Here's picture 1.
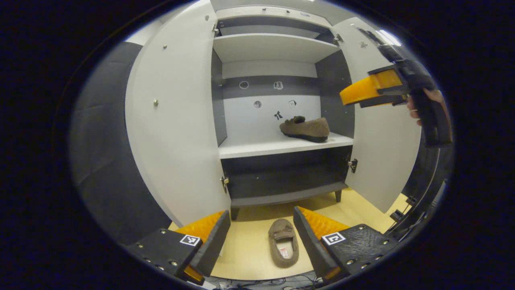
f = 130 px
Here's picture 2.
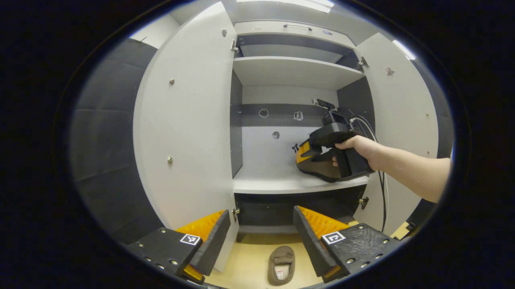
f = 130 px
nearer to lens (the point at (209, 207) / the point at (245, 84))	the point at (209, 207)
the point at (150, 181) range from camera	0.084 m
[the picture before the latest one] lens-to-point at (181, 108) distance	0.167 m
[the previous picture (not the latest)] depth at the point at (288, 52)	0.378 m
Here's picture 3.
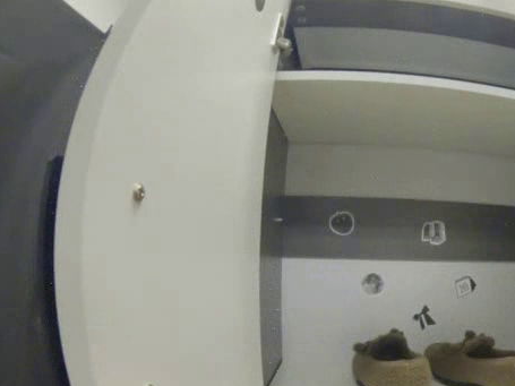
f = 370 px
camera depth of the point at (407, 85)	0.326 m
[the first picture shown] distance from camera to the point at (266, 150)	0.351 m
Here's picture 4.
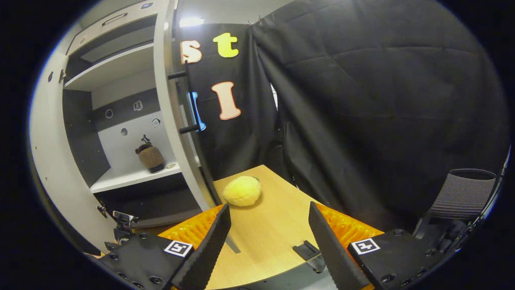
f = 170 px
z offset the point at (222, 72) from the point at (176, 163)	0.585 m
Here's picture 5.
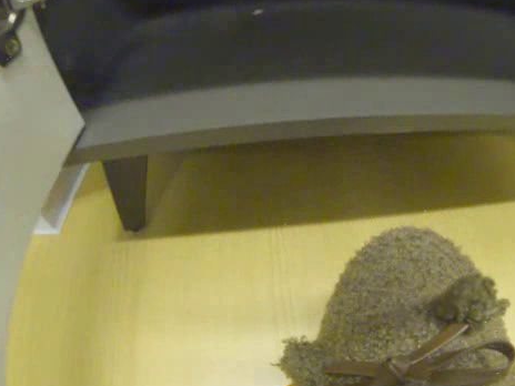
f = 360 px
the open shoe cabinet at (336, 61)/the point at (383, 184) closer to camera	the open shoe cabinet at (336, 61)
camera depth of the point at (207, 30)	0.234 m
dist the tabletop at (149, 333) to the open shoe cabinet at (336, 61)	0.219 m
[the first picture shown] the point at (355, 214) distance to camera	0.321 m
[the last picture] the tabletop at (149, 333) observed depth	0.206 m
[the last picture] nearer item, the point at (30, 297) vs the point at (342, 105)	the point at (342, 105)
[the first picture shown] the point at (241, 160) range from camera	0.593 m
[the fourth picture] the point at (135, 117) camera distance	0.578 m
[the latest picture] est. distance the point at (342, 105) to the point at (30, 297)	0.278 m
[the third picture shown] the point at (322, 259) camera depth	0.520 m
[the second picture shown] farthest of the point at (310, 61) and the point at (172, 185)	the point at (310, 61)
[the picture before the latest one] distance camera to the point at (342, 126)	0.766 m
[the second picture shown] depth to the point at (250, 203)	0.526 m
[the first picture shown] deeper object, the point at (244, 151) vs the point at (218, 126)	the point at (218, 126)
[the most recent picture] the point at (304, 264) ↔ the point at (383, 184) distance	0.094 m
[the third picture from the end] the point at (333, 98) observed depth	0.384 m
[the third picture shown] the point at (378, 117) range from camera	0.419 m
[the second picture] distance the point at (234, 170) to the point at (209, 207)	0.236 m
